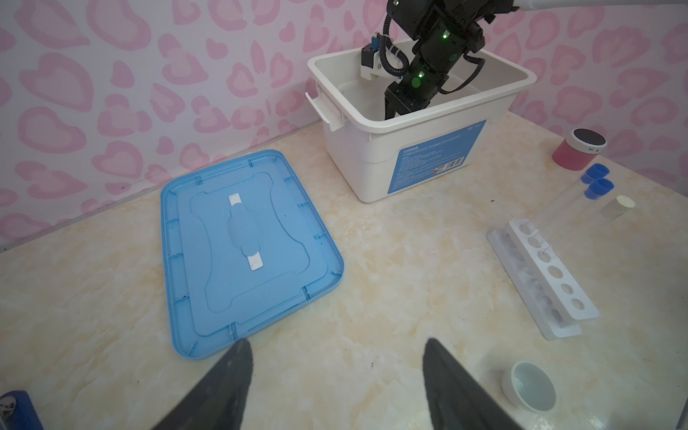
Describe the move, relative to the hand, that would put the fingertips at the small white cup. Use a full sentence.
For the tool tip to get to the small white cup, move it 22.1 cm right, 19.8 cm down and 9.4 cm forward.

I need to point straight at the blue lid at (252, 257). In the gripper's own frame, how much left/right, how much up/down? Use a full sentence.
Aligning the claw with the blue lid at (252, 257) in the tool frame takes 12.8 cm left and 14.1 cm down.

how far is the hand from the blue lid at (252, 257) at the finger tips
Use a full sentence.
Right now, the blue lid at (252, 257) is 31.8 cm from the gripper tips.

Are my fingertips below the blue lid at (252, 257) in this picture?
Yes.

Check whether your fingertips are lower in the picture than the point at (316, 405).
No.

